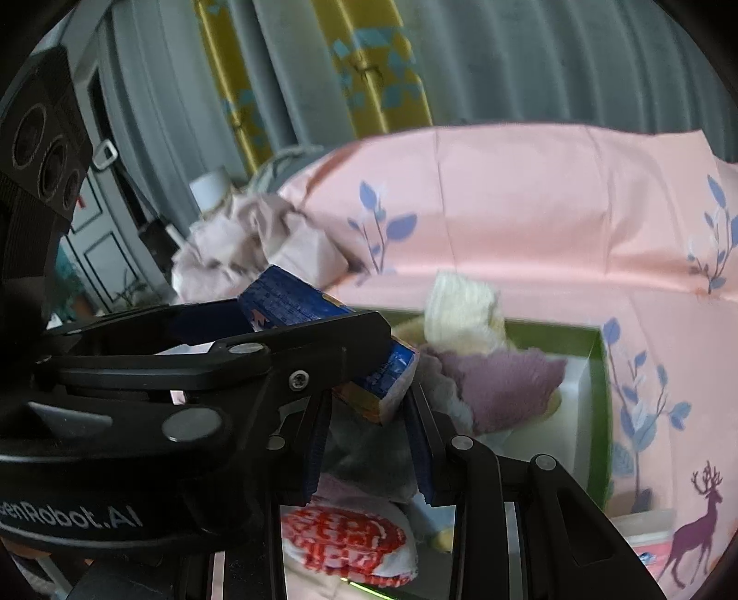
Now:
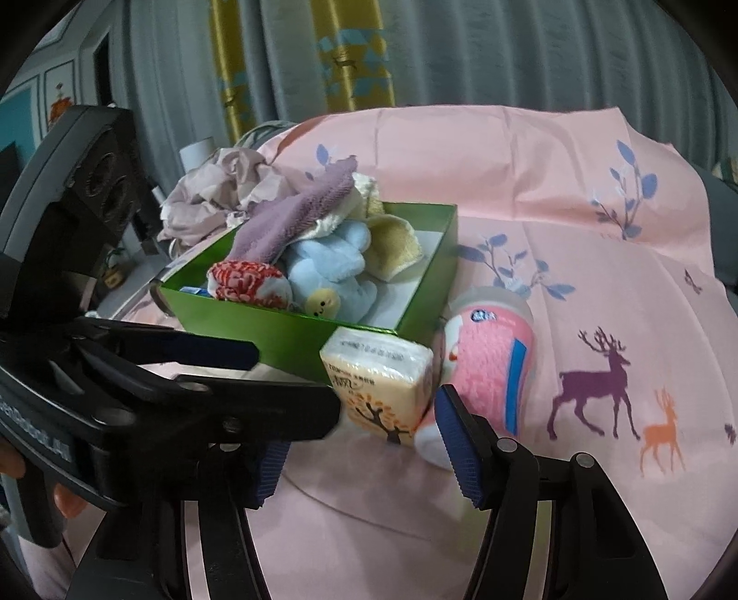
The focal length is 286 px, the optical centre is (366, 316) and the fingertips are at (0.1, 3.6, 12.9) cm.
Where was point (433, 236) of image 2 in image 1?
[574, 363]
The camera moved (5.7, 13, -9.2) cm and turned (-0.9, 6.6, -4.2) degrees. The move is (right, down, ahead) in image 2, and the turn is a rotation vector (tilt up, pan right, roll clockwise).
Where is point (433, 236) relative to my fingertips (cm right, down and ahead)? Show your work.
Same point in image 1: (574, 363)
Lens distortion: too large to triangulate
Depth ≈ 29.7 cm
Right of the camera ≈ 7.3 cm
Down from the camera ≈ -8.7 cm
Offset = (right, down, depth) - fingertips = (7.3, -8.7, 29.7) - (0.1, 3.6, 12.9) = (7.2, -12.3, 16.8) cm
Would the fingertips close on that exact spot? no
